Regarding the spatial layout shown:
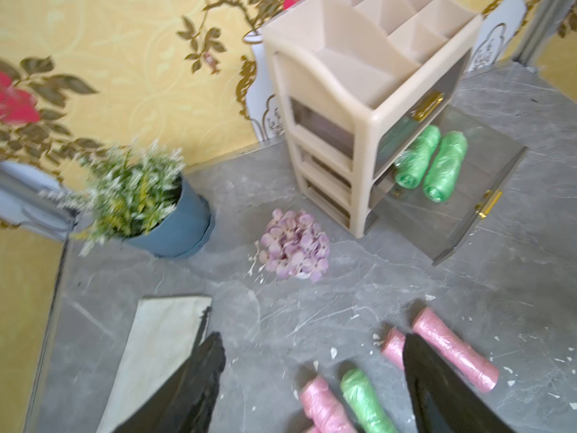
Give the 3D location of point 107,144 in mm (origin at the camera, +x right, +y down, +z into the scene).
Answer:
(-360, -136, 517)

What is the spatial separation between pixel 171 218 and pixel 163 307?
159mm

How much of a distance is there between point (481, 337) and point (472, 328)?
1.4 cm

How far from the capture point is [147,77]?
0.439 meters

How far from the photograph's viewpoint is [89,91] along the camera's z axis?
0.437 meters

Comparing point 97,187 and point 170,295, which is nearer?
point 97,187

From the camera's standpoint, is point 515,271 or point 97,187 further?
point 515,271

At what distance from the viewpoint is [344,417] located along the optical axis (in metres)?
0.298

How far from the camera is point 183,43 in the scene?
0.411 meters

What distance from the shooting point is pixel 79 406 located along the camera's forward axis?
1.296 ft

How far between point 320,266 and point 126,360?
0.332 metres

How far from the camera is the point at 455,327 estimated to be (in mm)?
333

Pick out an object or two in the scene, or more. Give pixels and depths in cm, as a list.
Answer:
- pink roll (394, 346): 31.3 cm

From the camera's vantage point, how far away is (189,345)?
393 mm

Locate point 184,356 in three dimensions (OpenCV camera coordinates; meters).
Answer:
(-0.154, 0.197, 0.387)

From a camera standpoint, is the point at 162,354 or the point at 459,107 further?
the point at 459,107

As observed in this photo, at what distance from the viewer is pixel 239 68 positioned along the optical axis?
18.16 inches

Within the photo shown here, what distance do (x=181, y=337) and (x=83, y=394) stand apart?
0.159 metres
